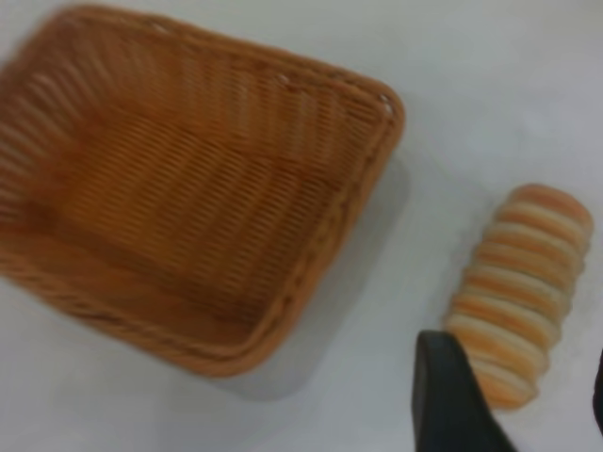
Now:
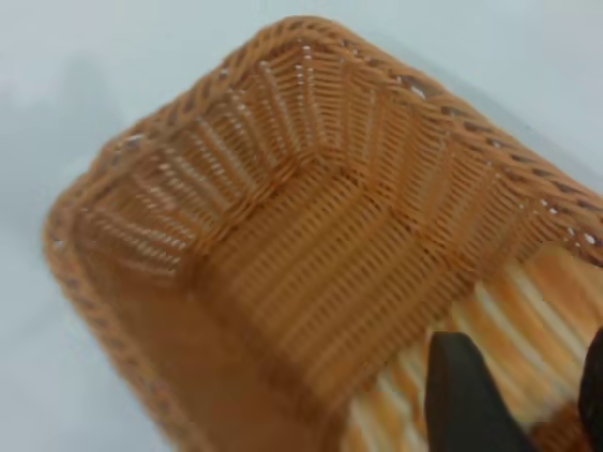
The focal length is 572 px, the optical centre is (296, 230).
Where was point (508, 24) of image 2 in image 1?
out of view
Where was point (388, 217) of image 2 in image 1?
[179, 133]
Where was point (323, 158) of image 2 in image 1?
[119, 107]
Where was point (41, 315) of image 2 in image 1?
out of view
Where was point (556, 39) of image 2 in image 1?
out of view
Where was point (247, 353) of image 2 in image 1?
[97, 253]
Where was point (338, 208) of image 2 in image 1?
[141, 138]
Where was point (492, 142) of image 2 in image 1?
[210, 38]
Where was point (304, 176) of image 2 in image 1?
[110, 125]
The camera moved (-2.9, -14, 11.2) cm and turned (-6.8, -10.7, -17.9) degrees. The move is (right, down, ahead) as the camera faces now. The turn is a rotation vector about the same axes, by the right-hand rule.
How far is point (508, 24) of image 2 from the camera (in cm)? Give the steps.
In image 1: out of view, so can't triangulate
Depth ≈ 39.2 cm
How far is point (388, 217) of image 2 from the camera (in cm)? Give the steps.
In image 1: (179, 133)
Lens distortion: small
Without the rotation = (179, 133) rotated by (6.8, 10.7, 17.9) degrees = (330, 49)
Parallax in y = 49 − 217 = -168 px
Pixels from centre = 49 − 230 = -181 px
Depth = (focal length × move down − pixels from centre × move ahead) / parallax = (572 × (-14) − (-181) × 11.2) / (-168) = (-8008 − (-2027.2)) / (-168) = -5980.8 / (-168) = 35.6 cm
